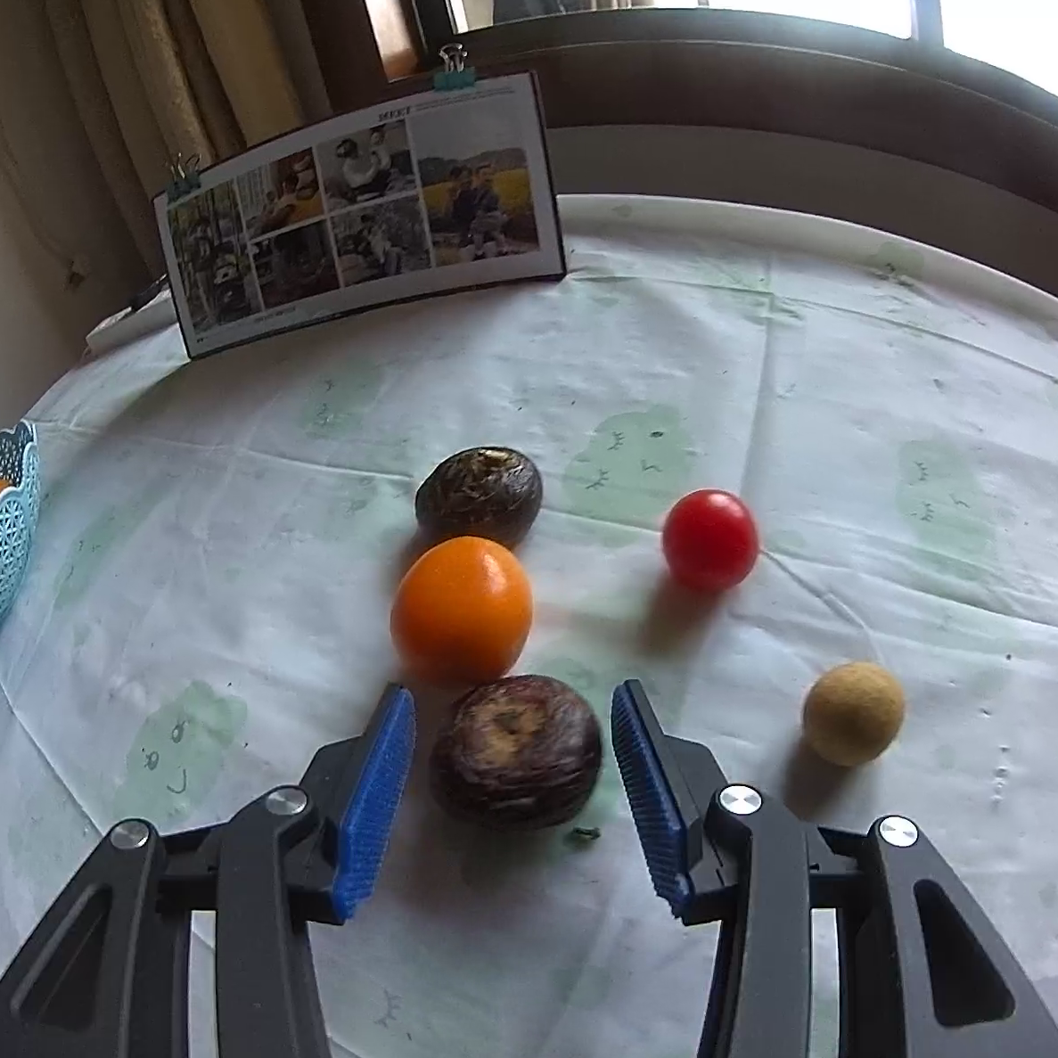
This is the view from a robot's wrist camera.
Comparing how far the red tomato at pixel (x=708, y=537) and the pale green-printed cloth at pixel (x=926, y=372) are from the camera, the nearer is the red tomato.
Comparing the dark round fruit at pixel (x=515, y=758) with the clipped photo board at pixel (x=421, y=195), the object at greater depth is the clipped photo board.
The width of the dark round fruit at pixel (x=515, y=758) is 1.5 in.
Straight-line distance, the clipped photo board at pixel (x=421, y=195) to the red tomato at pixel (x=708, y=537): 11.3 in.
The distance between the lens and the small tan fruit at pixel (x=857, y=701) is 4.1 in.
